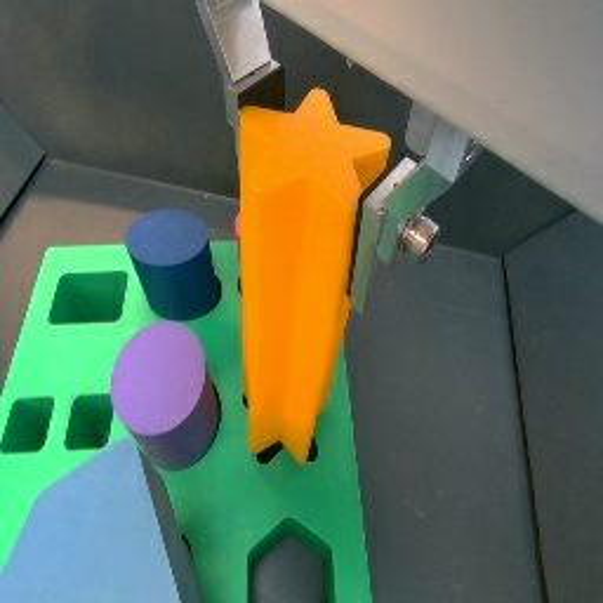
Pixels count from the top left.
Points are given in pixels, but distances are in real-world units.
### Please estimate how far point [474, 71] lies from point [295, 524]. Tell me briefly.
From point [474, 71] to point [295, 524] it is 8.1in.

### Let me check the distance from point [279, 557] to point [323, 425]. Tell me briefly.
Straight-line distance, point [279, 557] to point [323, 425]: 2.9in.

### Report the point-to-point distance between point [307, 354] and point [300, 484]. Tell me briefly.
Point [300, 484] lies at a distance from point [307, 354] of about 3.3in.

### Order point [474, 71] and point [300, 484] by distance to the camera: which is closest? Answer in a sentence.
Comparing point [474, 71] with point [300, 484], the nearer to the camera is point [474, 71].

